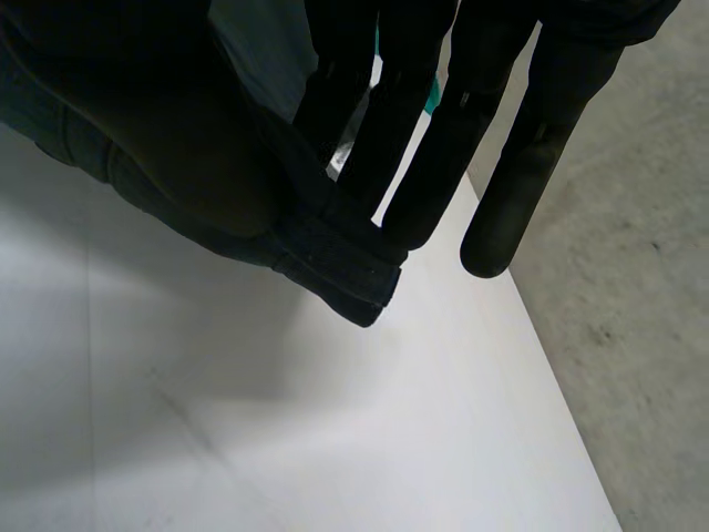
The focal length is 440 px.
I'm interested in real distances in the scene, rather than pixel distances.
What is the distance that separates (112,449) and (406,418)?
17.3 cm

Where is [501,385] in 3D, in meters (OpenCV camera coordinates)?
(0.142, 0.116, 0.411)

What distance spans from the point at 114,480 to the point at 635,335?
0.547 meters

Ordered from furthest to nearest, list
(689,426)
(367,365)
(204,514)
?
1. (689,426)
2. (367,365)
3. (204,514)

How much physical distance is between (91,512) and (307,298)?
0.463 feet

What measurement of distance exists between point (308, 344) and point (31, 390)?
12.6 cm

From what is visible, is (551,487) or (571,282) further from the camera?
(571,282)

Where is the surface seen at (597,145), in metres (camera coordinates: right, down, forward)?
(0.320, -0.151, 0.560)

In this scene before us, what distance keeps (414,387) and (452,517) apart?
79mm

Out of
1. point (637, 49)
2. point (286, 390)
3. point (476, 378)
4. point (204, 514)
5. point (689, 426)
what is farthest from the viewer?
point (637, 49)

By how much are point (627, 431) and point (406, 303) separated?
355 millimetres

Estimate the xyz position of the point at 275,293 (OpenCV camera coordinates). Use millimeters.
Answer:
(-40, 16, 235)

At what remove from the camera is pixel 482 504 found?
292 millimetres

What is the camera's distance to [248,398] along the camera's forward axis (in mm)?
194

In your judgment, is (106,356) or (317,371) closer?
(106,356)

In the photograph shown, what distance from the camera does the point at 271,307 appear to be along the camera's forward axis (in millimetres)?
228

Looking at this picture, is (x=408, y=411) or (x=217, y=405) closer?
(x=217, y=405)

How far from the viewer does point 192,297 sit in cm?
19.6

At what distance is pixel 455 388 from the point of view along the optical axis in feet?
1.115

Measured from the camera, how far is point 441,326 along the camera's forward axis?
0.371m

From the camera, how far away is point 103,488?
5.62 inches

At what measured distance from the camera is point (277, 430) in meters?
0.199

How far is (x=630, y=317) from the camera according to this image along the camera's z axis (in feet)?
1.676
